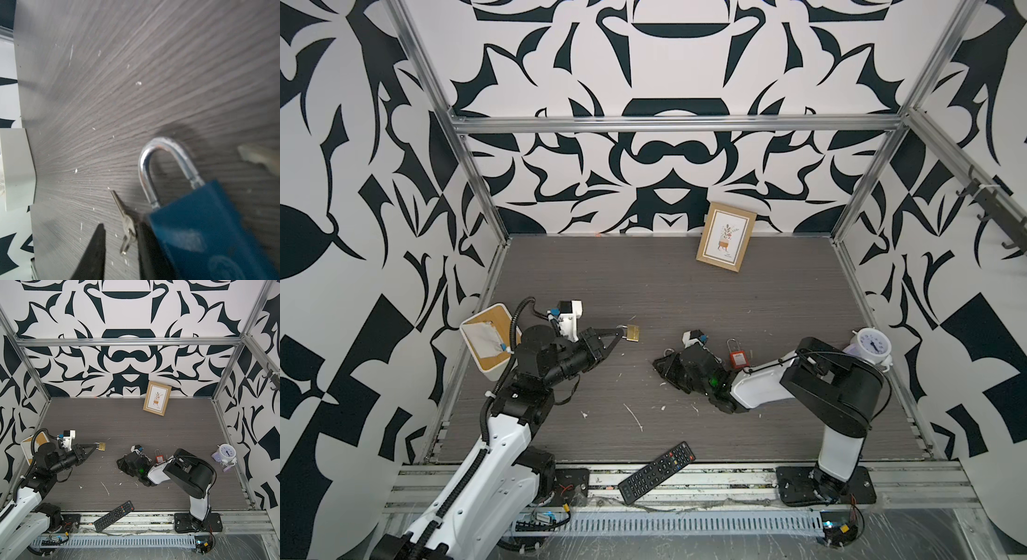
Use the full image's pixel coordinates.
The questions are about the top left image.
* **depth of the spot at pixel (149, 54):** 3.4in
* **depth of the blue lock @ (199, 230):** 2.3in
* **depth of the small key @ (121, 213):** 4.3in
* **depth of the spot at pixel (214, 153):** 2.6in
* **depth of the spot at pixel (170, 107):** 3.2in
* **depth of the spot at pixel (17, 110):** 20.6in
